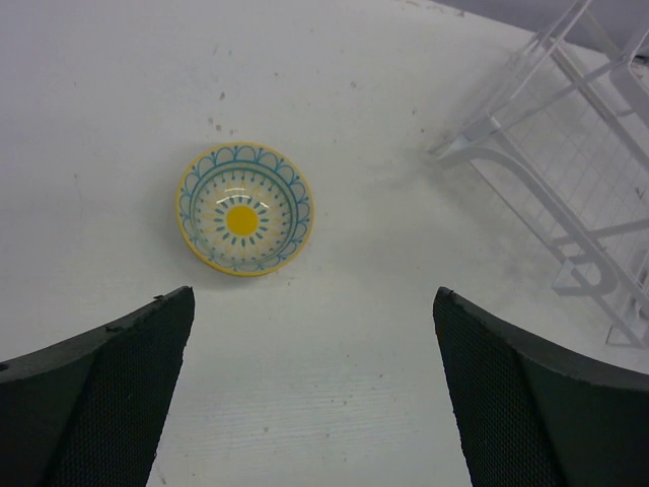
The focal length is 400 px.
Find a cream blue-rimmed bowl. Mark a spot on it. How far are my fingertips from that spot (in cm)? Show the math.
Where the fingertips would meet: at (309, 312), depth ≈ 14.8 cm
Cream blue-rimmed bowl: at (244, 200), depth ≈ 39.5 cm
Forward = object depth − fingertip depth = 39.5 − 14.8 = 24.7 cm
Right of the fingertips ≈ -7.8 cm
Down from the fingertips ≈ -7.1 cm
Distance = √(forward² + right² + down²) = √(24.7² + (-7.8)² + (-7.1)²) = 26.9 cm
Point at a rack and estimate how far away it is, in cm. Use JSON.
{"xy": [555, 136], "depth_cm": 61.6}
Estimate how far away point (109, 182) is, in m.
0.37
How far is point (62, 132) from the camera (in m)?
0.36
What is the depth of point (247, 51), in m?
0.45
